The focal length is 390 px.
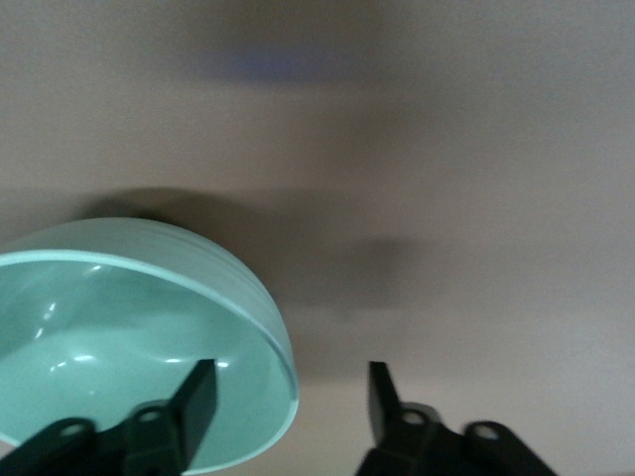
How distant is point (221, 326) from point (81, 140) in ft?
0.335

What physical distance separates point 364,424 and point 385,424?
0.521 feet

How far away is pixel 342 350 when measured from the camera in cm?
21.5

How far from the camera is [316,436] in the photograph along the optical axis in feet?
0.874

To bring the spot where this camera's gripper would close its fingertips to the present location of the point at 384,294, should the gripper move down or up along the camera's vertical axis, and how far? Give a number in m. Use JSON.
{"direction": "up", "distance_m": 0.033}

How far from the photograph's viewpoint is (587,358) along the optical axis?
0.225 m

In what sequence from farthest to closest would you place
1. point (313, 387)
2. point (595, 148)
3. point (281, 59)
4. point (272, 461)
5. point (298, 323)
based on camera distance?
1. point (272, 461)
2. point (313, 387)
3. point (298, 323)
4. point (595, 148)
5. point (281, 59)

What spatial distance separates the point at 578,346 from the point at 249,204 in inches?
7.96

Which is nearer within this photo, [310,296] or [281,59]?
[281,59]

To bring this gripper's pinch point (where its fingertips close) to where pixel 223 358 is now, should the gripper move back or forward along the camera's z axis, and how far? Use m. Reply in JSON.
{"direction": "forward", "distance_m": 0.033}

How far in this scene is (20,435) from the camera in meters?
0.163

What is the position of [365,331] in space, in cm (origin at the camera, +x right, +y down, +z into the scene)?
(2.4, 5.0, 20.6)

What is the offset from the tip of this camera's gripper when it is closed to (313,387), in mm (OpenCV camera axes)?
(7, 30, 70)

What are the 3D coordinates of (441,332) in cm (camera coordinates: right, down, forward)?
(6.6, 5.1, 20.9)

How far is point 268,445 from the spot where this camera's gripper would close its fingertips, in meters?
0.033

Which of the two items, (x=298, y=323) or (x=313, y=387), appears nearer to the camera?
(x=298, y=323)

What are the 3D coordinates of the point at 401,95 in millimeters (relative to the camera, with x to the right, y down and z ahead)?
(29, -52, 138)

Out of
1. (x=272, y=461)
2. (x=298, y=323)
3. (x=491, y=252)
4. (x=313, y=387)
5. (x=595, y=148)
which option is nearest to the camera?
(x=595, y=148)

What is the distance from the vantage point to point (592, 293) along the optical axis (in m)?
0.195

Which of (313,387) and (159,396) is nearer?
(159,396)

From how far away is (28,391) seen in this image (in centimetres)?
16.8

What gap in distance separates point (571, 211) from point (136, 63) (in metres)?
0.183

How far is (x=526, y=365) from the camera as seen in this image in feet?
0.745

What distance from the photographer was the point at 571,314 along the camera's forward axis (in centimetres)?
20.4

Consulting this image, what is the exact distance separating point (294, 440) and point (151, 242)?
20.5cm

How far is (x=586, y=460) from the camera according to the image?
29.6 centimetres
